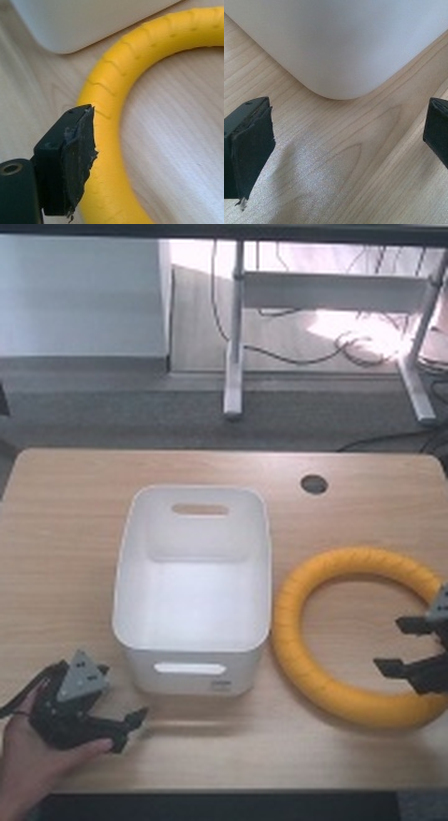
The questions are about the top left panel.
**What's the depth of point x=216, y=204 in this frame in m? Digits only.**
0.186

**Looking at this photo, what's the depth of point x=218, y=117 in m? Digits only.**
0.217

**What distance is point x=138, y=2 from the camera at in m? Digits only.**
0.246

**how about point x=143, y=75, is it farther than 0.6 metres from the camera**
No

